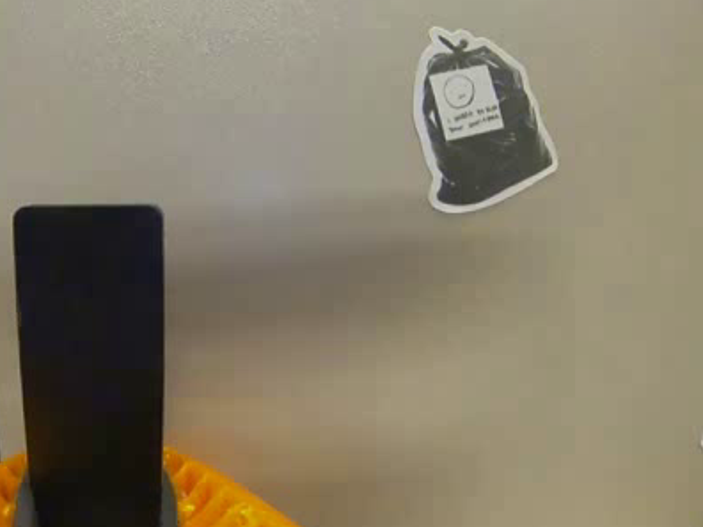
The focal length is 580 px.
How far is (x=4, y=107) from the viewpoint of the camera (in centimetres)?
11.4

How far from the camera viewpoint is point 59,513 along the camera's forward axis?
10.8 cm

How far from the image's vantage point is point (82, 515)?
0.110 m

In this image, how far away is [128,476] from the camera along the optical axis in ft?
0.366

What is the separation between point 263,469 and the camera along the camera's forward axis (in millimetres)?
151

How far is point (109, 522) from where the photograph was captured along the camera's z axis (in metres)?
0.112
